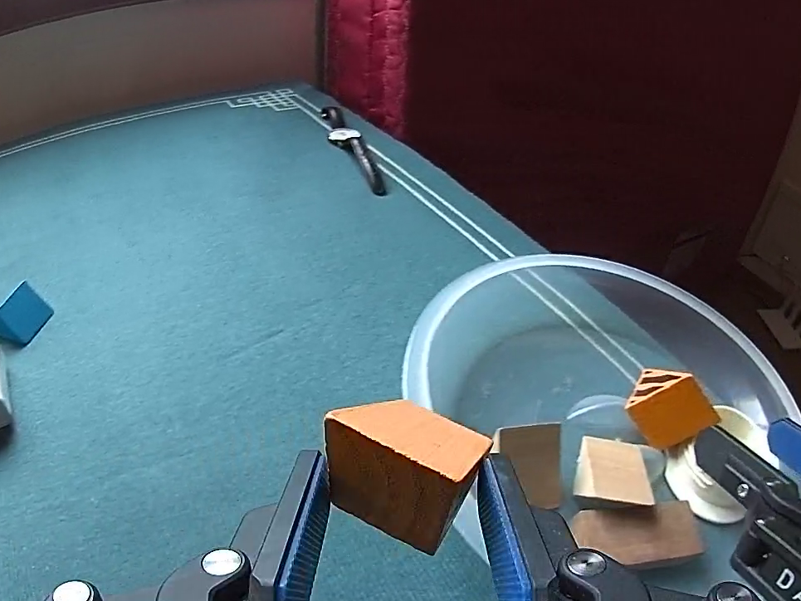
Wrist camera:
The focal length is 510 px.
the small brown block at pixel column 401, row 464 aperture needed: 32 millimeters.
